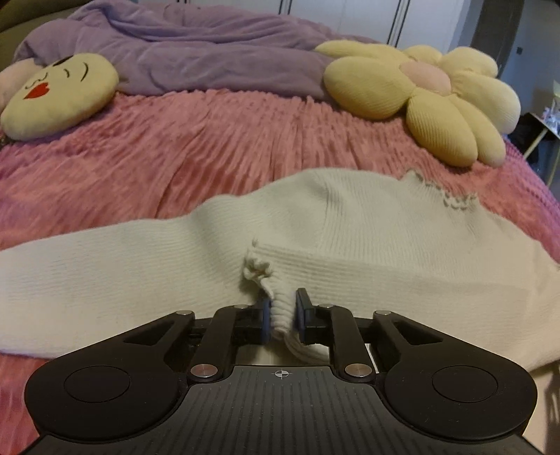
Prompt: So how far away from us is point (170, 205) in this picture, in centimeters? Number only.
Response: 20.8

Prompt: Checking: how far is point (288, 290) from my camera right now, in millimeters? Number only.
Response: 140

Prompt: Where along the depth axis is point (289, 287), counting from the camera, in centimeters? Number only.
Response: 14.3

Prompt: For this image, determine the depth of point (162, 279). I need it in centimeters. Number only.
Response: 15.4

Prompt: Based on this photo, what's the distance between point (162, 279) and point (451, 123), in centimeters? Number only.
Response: 48.5

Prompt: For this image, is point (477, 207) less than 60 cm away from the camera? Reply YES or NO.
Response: YES.

